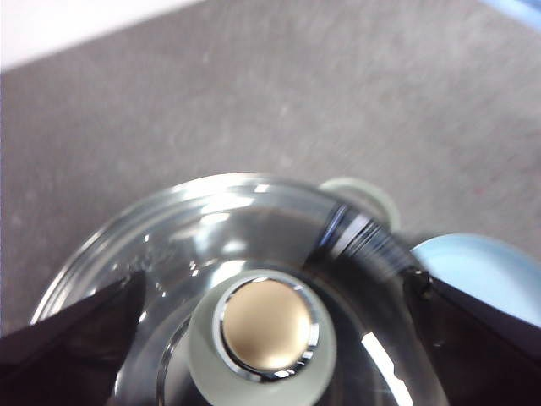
The width of the knob is 1.6in.
From the lens, the knob is about 6.6in away.
